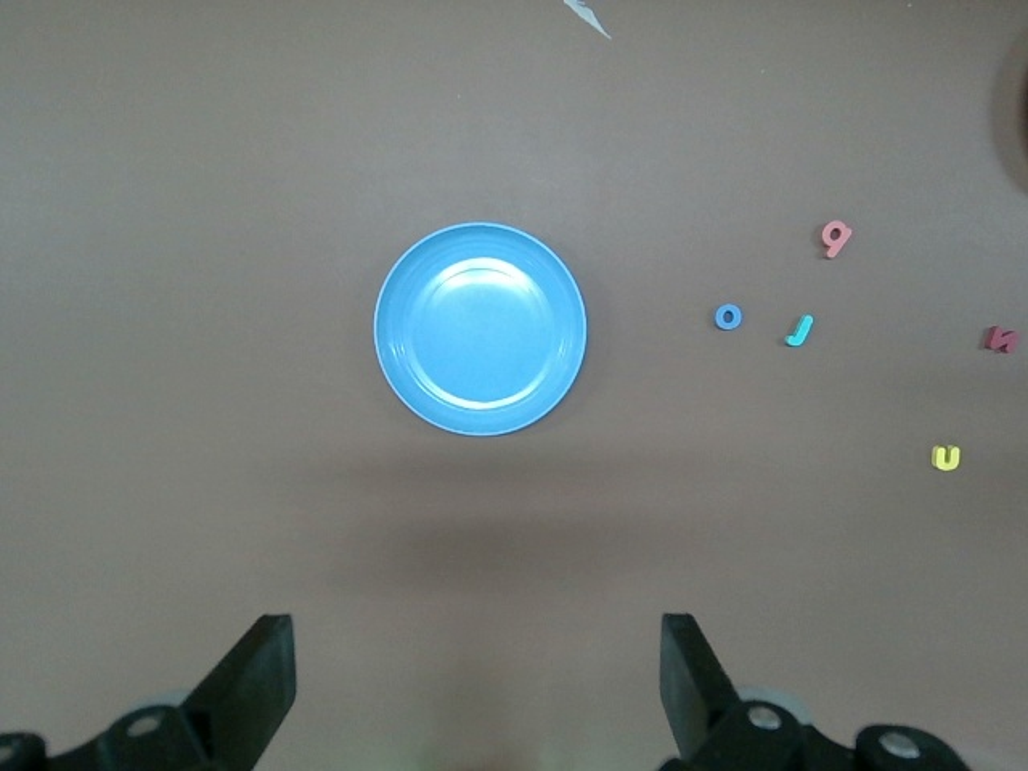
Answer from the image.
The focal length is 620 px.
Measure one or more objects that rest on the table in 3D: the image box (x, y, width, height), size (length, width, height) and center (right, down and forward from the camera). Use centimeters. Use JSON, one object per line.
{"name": "blue plate", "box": [374, 223, 212, 212], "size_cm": [19.2, 19.1, 1.8], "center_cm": [-3.1, -5.2, 59.1]}

